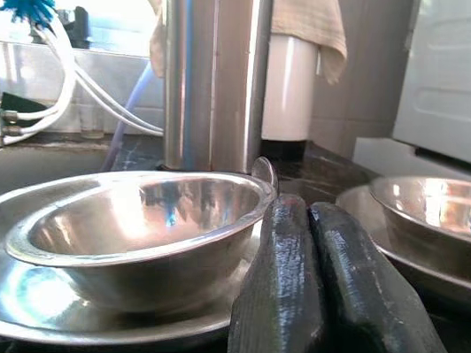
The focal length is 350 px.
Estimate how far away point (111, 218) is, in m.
0.21
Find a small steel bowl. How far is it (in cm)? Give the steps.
Location: (135, 266)
Opposite edges: (6, 240), (246, 243)
Apparent span = √((246 - 6)² + (243 - 240)²) = 240 px
Physical span ≈ 10.4 cm
Distance = focal length · physical span / apparent span = 350 · 10.4 / 240 = 15.2 cm
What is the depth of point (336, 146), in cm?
70.9
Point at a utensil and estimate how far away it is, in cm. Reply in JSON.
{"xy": [34, 304], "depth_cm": 16.4}
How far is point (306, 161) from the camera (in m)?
0.53
